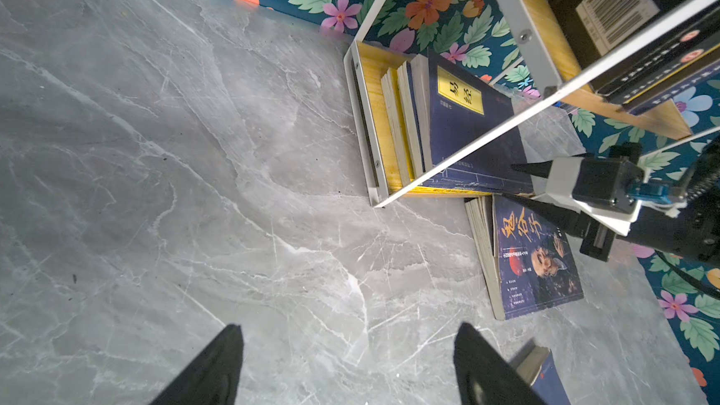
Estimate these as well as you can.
In the image, the sideways direction away from the cover at pixel x=540, y=280 for the gripper is left.
The gripper lines up with the navy book at pixel x=471, y=107 by moving to the right.
In image terms, the vertical direction the cover at pixel x=540, y=280 must move to reach the navy book at pixel x=471, y=107 is up.
